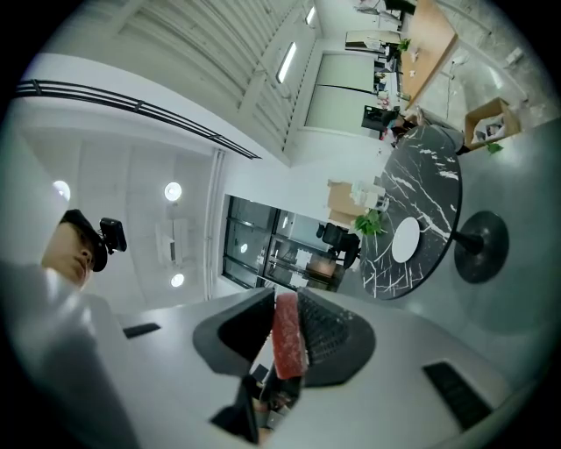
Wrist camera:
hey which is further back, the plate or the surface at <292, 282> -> the surface at <292, 282>
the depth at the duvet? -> I don't see any duvet in this image.
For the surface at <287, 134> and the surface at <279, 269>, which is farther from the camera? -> the surface at <279, 269>
